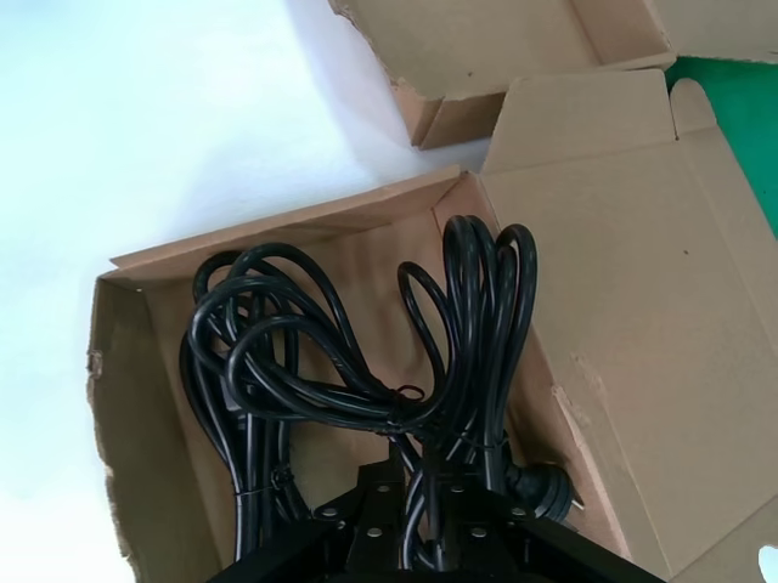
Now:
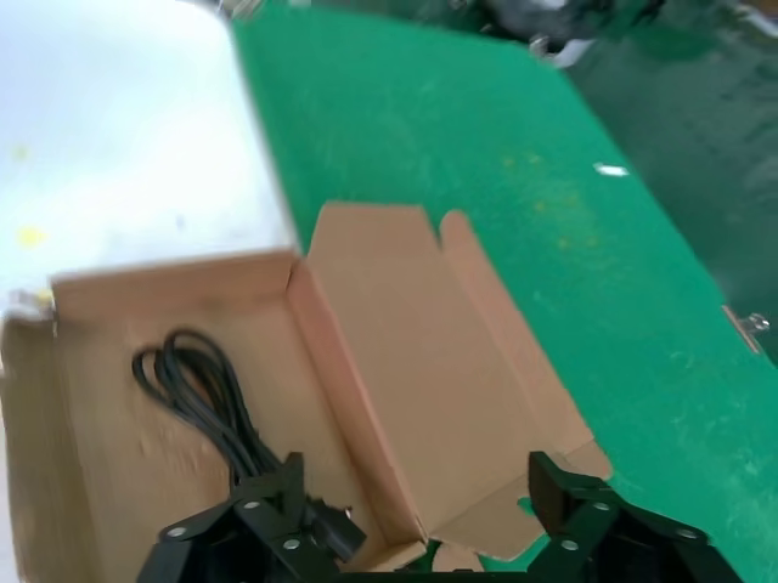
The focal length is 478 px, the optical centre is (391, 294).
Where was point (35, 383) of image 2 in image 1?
out of view
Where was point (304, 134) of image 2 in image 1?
out of view
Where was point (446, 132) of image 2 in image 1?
out of view
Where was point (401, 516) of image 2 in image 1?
[645, 42]
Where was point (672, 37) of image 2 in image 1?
out of view
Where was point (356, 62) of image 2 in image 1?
out of view
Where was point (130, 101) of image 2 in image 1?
out of view
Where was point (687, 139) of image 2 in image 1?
out of view
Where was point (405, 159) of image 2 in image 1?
out of view
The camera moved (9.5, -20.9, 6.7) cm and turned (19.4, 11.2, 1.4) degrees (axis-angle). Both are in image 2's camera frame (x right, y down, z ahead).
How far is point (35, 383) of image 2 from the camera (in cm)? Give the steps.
In image 1: out of view, so can't triangulate
Depth ≈ 29.9 cm
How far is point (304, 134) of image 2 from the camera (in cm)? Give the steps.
In image 1: out of view, so can't triangulate
Depth ≈ 54.1 cm
